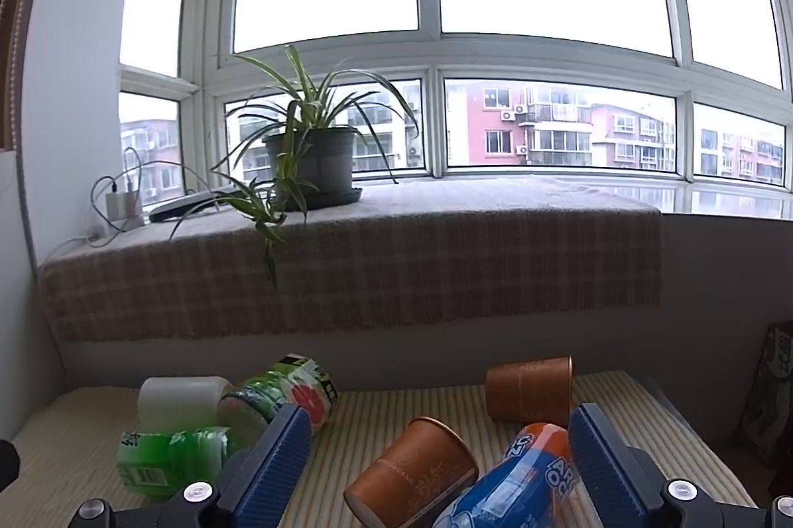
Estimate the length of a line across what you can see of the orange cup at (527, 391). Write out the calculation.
Physical span: about 8.1 cm
Opposite edges: (485, 391), (571, 391)
Span in pixels = 571 - 485 = 86 px
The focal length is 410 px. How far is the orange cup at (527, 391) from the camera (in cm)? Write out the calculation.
Distance from the camera = focal length * physical span / span in pixels = 410 * 8.1 / 86 = 38.6 cm
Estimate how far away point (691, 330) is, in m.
0.523
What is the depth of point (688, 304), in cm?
50.8
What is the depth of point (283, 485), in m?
0.090
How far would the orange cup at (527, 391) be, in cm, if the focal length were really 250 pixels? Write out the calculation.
Distance from the camera = focal length * physical span / span in pixels = 250 * 8.1 / 86 = 23.5 cm
